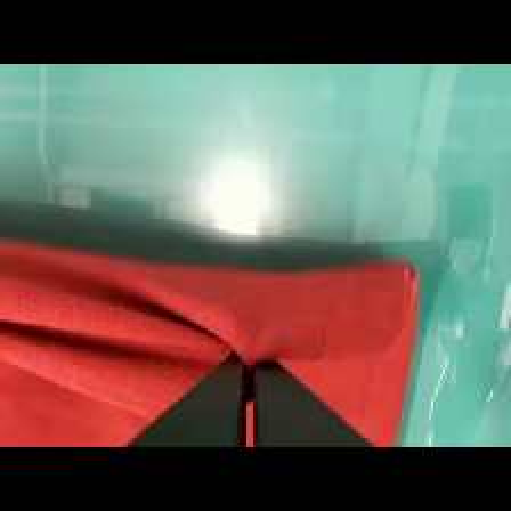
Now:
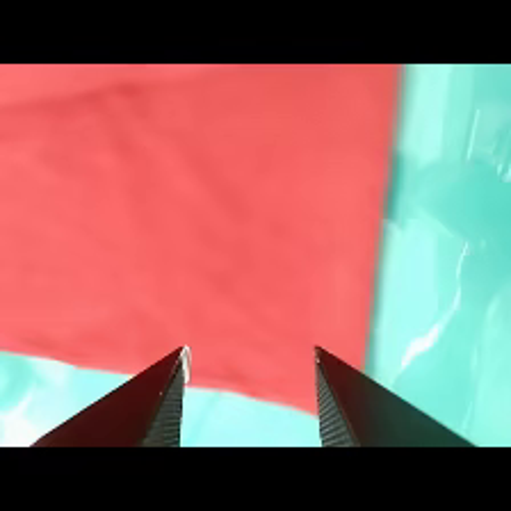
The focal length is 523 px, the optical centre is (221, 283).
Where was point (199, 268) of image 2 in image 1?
out of view
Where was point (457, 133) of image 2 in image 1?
out of view
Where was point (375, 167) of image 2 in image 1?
out of view
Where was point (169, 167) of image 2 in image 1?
out of view
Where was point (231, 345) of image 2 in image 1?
out of view
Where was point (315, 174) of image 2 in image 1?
out of view
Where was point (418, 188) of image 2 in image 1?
out of view
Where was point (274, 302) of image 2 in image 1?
out of view
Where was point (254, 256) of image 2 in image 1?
out of view
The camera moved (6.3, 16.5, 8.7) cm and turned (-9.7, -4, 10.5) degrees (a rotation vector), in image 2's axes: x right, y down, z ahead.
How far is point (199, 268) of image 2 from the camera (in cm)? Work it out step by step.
In image 1: out of view, so can't triangulate
Depth: about 32.2 cm
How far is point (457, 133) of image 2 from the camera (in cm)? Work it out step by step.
In image 1: out of view, so can't triangulate
Depth: about 25.3 cm
